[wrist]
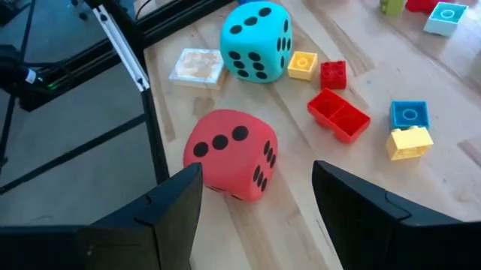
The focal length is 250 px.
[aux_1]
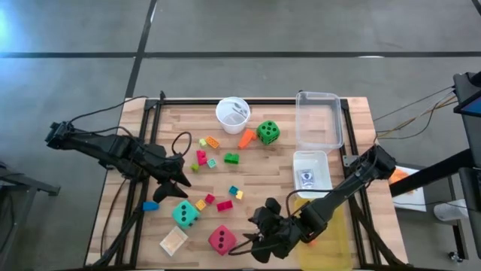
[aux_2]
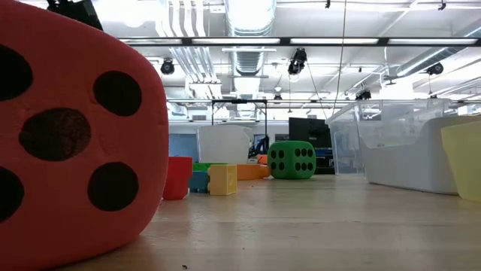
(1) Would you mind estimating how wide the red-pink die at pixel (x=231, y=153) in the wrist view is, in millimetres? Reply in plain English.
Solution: Approximately 103 millimeters.
